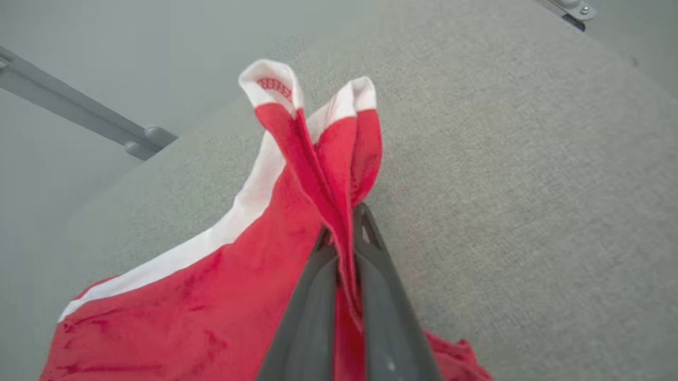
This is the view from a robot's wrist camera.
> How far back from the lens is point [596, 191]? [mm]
Around 152 millimetres.
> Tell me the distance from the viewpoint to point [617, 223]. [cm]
I'd say 14 centimetres.
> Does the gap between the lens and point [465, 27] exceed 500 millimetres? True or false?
false
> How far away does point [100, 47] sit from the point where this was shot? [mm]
It's 433 millimetres away.
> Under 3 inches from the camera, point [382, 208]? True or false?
false
